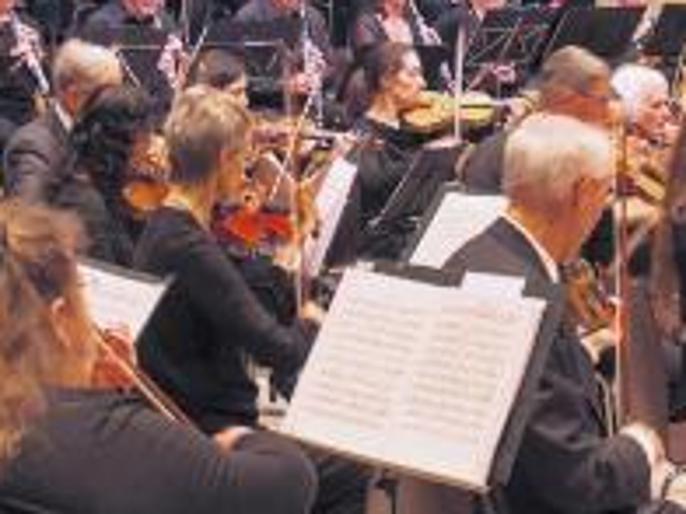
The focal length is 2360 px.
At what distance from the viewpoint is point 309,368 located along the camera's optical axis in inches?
138

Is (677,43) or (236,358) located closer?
(236,358)

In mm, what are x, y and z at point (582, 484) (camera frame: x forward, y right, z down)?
(3631, 368, 349)

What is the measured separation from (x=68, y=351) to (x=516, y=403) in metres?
0.64

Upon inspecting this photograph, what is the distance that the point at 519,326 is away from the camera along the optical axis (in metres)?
3.33

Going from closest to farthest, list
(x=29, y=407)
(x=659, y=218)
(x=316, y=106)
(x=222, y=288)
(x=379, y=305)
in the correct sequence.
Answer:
(x=29, y=407) < (x=379, y=305) < (x=222, y=288) < (x=659, y=218) < (x=316, y=106)

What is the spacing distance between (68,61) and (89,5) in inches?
182

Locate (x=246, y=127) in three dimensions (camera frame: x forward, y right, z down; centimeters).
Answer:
(469, -19, -26)

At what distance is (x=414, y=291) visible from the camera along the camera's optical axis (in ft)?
11.4

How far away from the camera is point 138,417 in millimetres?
2934

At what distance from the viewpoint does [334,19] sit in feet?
39.9

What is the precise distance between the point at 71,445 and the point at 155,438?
121 millimetres

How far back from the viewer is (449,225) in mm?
5049

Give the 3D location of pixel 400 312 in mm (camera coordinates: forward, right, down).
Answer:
(3467, 85, 82)

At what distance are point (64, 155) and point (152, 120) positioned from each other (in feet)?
1.56

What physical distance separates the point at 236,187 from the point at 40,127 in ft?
5.79

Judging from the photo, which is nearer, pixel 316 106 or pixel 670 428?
pixel 670 428

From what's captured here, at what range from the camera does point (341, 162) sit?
19.8ft

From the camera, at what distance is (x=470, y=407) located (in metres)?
3.32

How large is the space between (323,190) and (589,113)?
0.86m

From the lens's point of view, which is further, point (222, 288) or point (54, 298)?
point (222, 288)

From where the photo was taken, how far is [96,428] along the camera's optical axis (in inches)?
114

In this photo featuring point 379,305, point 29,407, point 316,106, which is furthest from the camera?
point 316,106
